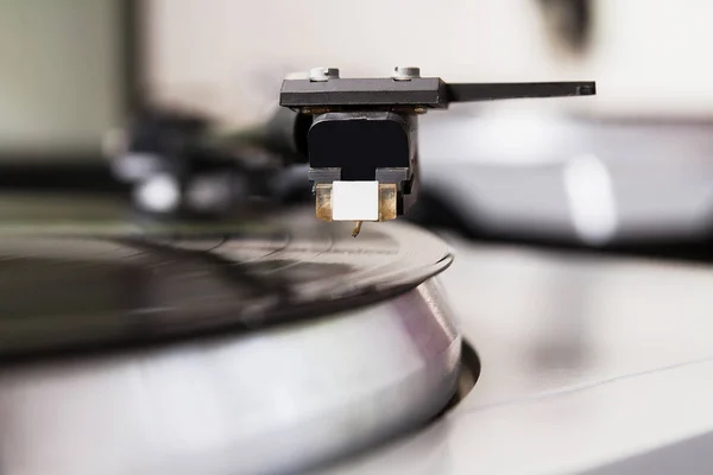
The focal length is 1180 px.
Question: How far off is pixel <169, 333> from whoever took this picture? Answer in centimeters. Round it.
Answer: About 15 cm.

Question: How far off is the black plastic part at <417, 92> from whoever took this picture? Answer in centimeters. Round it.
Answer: About 17 cm.

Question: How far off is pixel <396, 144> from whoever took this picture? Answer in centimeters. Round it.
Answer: About 18 cm.

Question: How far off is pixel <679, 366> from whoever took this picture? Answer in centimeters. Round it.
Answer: About 20 cm.

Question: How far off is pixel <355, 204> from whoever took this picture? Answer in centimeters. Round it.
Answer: About 18 cm.

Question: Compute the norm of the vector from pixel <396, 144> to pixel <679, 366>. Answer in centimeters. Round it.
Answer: About 6 cm.

